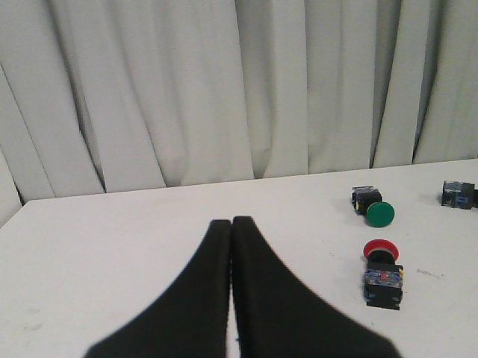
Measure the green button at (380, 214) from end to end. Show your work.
Physical size ≈ 3.7 cm
Edges: (366, 214), (393, 214)
Apparent size = 393 − 366 = 27 px
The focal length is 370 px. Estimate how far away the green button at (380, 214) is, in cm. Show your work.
Depth = focal length × physical size / apparent size = 370 × 3.7 / 27 = 50.7 cm
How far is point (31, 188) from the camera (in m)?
0.70
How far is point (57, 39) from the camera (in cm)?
58.6
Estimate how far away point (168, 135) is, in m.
0.65
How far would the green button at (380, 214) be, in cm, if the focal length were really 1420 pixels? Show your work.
Depth = focal length × physical size / apparent size = 1420 × 3.7 / 27 = 194.6 cm
